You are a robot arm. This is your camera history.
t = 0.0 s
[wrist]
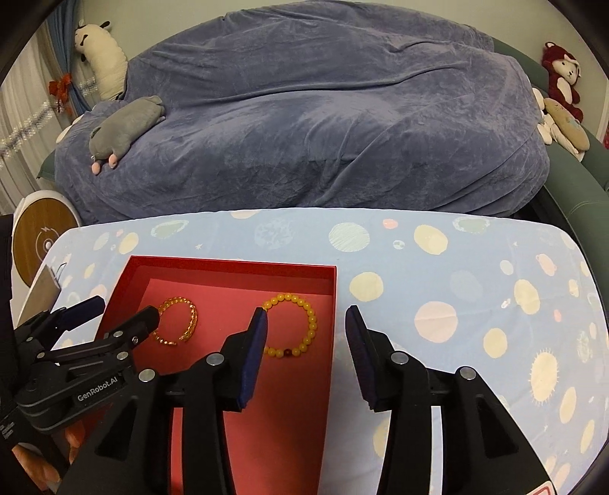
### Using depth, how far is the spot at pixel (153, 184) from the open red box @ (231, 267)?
74.0 centimeters.

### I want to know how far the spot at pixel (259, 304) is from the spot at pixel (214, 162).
59.7 centimeters.

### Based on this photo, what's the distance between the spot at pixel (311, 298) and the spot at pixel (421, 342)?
11.7 centimeters.

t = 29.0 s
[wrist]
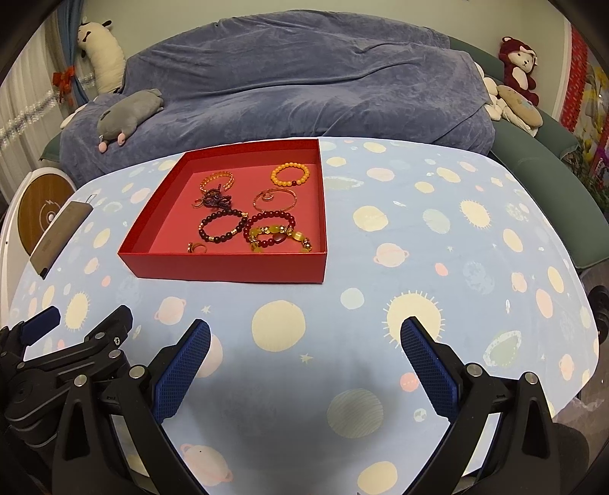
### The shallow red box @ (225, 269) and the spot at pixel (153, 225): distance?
15.9 centimeters.

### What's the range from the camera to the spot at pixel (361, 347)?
20.5 centimeters.

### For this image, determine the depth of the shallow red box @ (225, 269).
22.7 centimeters.

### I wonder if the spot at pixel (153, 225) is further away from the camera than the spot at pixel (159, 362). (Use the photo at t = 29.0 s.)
Yep.

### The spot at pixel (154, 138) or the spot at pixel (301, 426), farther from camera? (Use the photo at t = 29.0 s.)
The spot at pixel (154, 138).

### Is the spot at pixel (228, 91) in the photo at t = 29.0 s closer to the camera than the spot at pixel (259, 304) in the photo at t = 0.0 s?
Nope.

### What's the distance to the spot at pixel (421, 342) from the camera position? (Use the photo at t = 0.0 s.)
19.3 centimeters.

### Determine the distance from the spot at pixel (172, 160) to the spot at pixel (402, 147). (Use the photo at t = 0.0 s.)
74.2 centimeters.

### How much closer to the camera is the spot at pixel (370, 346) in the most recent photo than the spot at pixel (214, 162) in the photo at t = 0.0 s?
45.6 centimeters.

